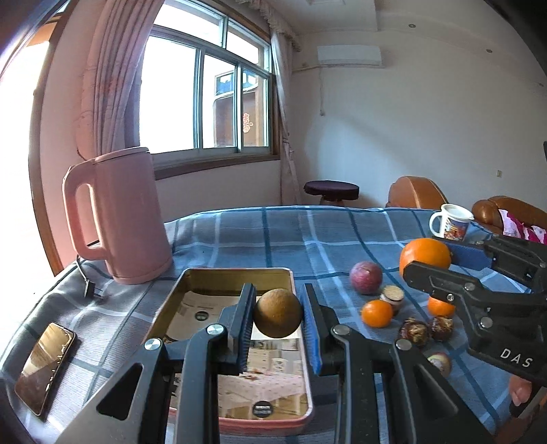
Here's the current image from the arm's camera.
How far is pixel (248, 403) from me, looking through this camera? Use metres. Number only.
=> 0.143
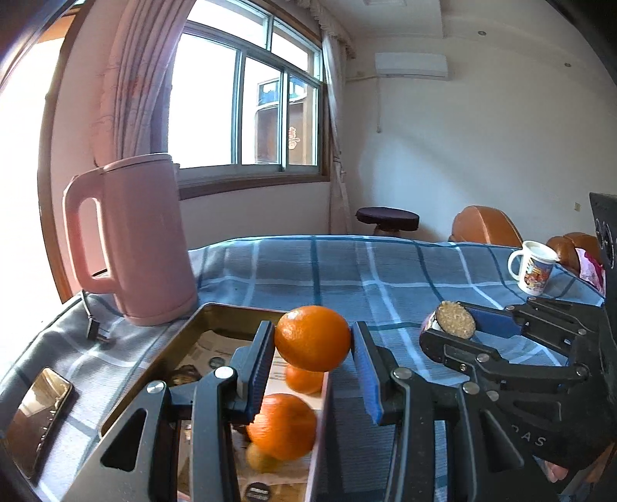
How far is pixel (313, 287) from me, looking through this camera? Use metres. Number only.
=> 0.377
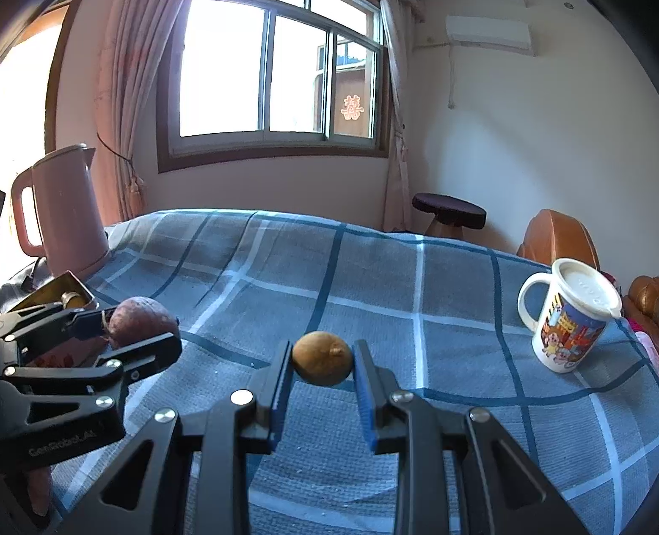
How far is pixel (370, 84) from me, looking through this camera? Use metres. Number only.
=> 1.830
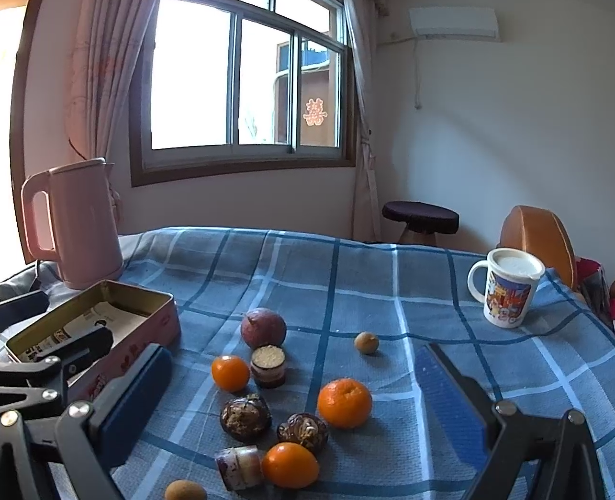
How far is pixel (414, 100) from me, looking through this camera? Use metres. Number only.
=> 2.266
